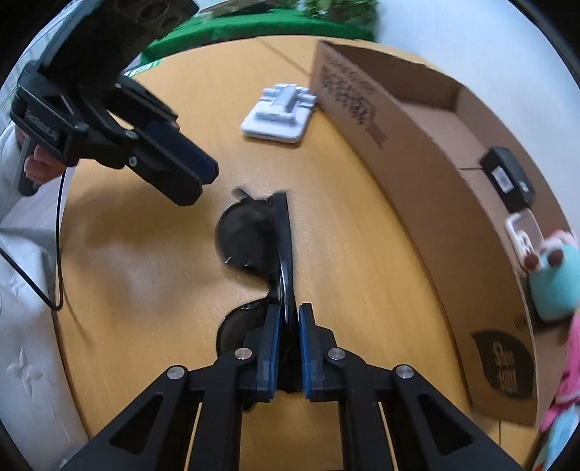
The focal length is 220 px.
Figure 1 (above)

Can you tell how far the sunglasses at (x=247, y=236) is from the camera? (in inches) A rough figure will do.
6in.

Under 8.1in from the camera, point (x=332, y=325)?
Yes.

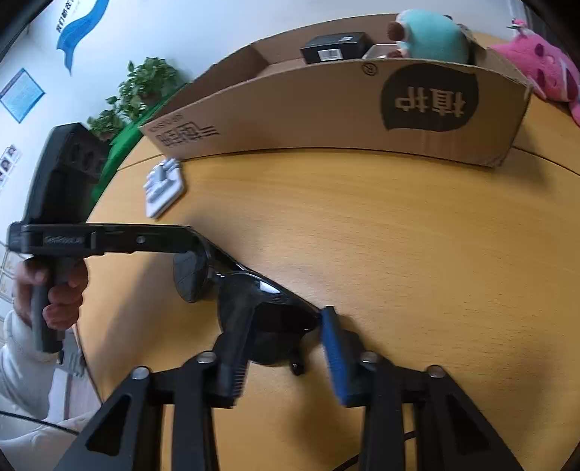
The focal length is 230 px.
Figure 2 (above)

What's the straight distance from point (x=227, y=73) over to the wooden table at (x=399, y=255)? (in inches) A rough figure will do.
18in.

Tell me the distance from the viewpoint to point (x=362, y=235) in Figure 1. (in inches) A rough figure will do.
7in.

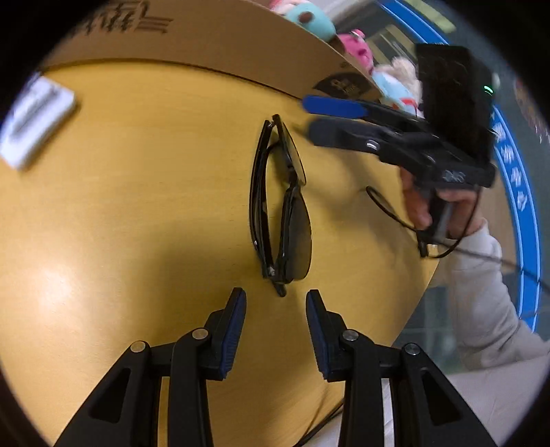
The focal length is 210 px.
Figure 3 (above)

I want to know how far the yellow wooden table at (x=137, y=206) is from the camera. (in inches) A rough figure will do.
4in.

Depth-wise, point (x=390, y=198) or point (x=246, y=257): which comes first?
Point (x=246, y=257).

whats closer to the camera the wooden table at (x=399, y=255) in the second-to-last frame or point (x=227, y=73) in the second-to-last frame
The wooden table at (x=399, y=255) in the second-to-last frame.

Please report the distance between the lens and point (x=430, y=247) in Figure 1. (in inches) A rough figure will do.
6in.

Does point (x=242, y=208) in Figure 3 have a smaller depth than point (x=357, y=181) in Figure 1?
Yes.

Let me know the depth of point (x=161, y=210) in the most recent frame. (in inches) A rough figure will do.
4in.

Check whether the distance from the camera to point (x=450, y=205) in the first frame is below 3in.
No.

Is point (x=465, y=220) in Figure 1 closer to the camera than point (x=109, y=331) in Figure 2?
Yes.

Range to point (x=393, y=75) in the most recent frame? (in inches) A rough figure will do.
17in.

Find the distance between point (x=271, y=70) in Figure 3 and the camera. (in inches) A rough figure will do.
6in.

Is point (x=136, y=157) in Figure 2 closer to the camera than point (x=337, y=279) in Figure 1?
No.

